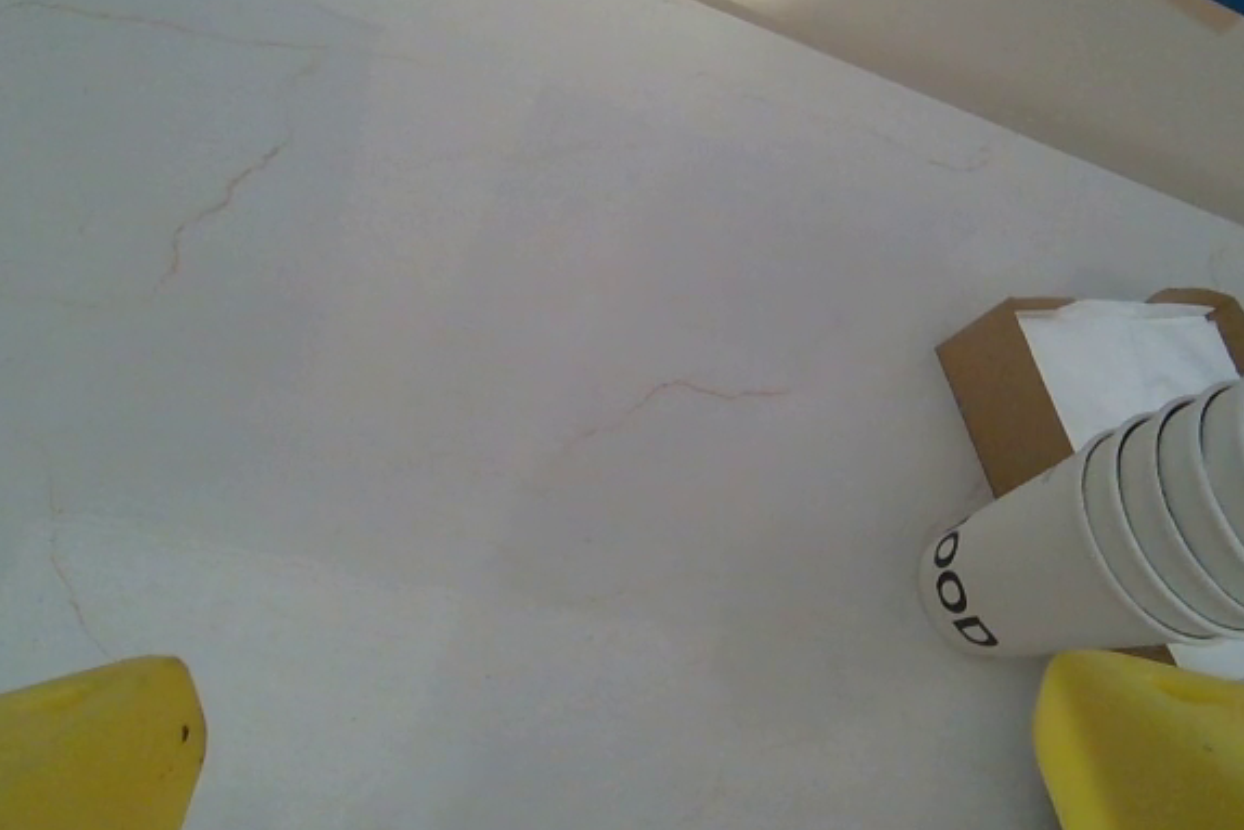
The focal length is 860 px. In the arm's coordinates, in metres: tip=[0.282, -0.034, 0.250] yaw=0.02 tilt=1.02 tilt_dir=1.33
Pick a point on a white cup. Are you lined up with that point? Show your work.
White cup: at (1019, 581)
Going straight down, the gripper lands at: (348, 813)
Offset right in the picture ≈ 0.253 m
Offset up in the picture ≈ 0.086 m
Picture right, in the arm's axes = (cos(yaw), sin(yaw)) = (cos(0.02), sin(0.02)) = (1.000, 0.020)
Picture up, in the arm's axes = (-sin(yaw), cos(yaw)) = (-0.020, 1.000)
Move = offset right × picture right + offset up × picture up = 0.253 × (1.000, 0.020) + 0.086 × (-0.020, 1.000) = (0.251, 0.091) m
Target = tip + move = (0.282, -0.034) + (0.251, 0.091) = (0.533, 0.057) m
Distance to move = √(0.251² + 0.091²) = 0.267 m
Lined up (within 0.02 m)? 0.267 ≥ 0.02, so no
